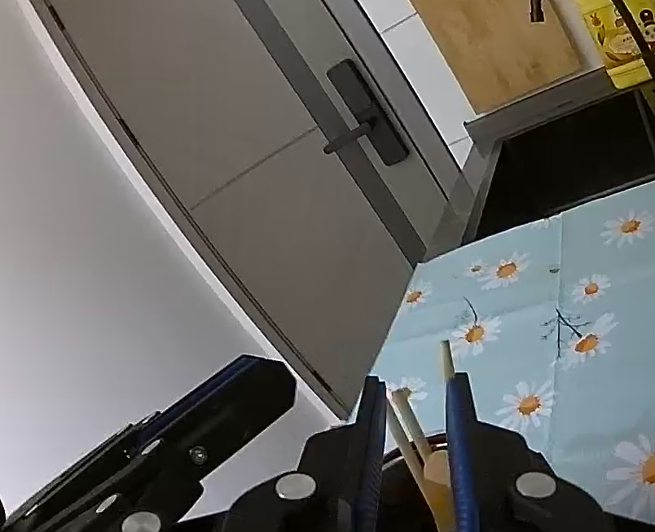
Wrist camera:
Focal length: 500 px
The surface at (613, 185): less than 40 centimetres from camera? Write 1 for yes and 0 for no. 0
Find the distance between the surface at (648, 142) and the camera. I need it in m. It's roughly 0.81 metres from the lens.
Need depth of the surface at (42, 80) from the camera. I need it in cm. It's about 139 centimetres away.
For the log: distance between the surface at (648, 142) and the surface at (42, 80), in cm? The distance is about 173 centimetres.
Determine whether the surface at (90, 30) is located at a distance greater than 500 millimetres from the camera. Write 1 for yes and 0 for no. 1
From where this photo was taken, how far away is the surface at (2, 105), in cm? About 126 centimetres from the camera.
